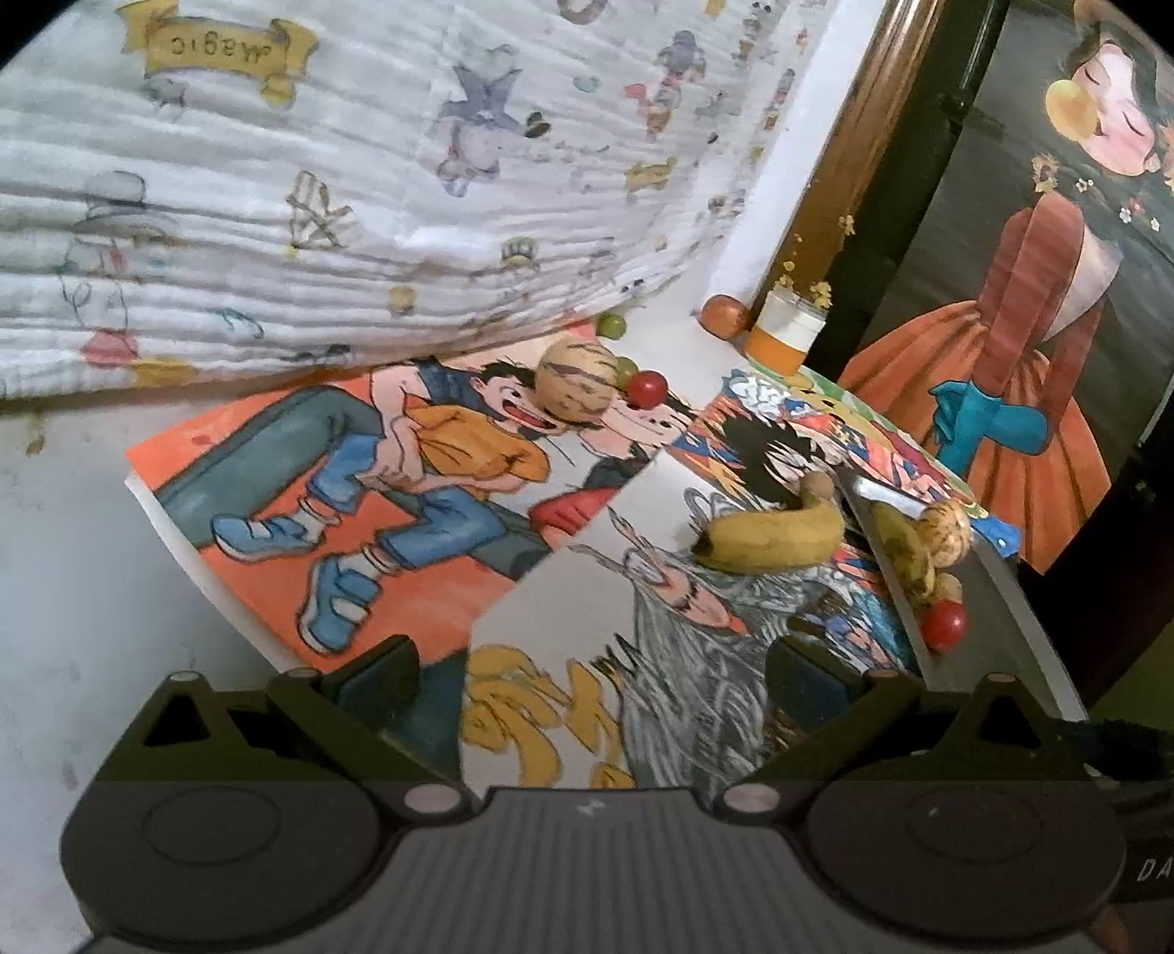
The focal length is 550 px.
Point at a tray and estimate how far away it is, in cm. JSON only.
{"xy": [991, 624], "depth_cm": 33.5}
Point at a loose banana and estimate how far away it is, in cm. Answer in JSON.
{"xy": [771, 540], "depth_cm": 25.1}
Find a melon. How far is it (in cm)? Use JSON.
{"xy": [577, 382], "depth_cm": 30.5}
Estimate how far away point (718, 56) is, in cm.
28.7
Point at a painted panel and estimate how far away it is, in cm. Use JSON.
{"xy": [1028, 309], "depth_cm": 67.4}
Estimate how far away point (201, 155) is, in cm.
10.8
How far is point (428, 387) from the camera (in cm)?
28.8
